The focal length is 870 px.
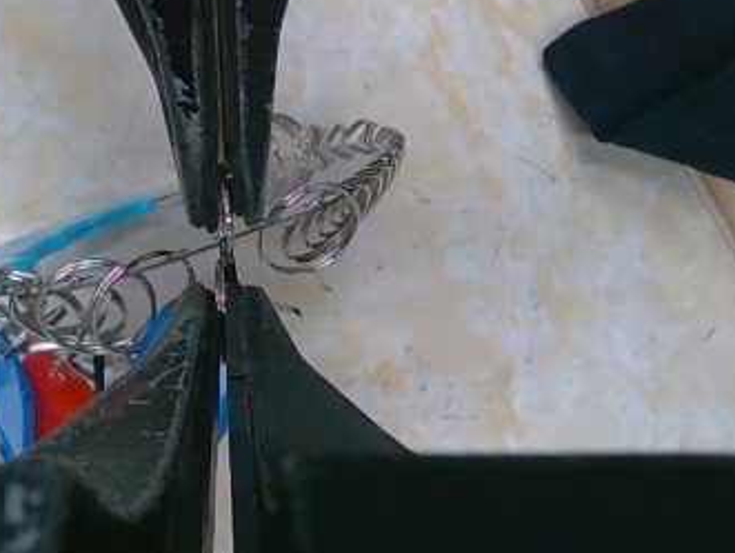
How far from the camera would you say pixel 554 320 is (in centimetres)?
36.5

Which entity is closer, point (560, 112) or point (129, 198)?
point (129, 198)

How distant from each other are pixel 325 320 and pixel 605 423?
125 millimetres

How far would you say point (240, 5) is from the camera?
0.124 meters

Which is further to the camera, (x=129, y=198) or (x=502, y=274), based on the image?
(x=502, y=274)

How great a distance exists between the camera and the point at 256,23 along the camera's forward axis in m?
0.127

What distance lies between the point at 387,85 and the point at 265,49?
0.219 meters

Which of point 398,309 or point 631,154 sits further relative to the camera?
point 631,154

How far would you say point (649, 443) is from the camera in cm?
37.7

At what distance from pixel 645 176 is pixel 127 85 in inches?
8.80

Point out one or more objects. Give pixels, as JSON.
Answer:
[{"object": "coil", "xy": [325, 200]}, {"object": "red-capped key", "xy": [61, 391]}]

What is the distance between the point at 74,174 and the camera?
294 millimetres

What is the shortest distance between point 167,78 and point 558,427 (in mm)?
268

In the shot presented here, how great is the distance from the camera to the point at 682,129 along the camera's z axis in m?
0.335

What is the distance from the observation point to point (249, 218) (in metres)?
0.156

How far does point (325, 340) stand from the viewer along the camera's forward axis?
1.070 feet

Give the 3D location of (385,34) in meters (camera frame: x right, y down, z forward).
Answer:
(0.007, -0.097, 0.347)

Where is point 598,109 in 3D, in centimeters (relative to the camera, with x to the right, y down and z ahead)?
(9.0, -6.6, 35.1)
